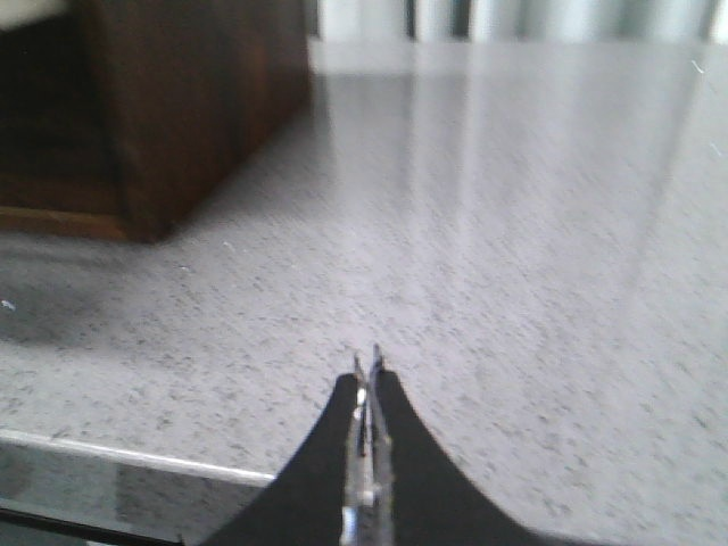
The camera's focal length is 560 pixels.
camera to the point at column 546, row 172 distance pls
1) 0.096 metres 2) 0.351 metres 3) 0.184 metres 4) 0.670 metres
2
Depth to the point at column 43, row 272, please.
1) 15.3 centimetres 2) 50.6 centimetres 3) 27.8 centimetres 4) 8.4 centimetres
3
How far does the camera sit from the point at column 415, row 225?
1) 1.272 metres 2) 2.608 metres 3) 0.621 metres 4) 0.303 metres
4
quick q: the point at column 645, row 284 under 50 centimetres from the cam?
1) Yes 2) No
1
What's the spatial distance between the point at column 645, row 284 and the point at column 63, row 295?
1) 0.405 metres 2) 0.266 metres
2
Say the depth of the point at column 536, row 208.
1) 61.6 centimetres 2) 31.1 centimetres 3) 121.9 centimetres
2
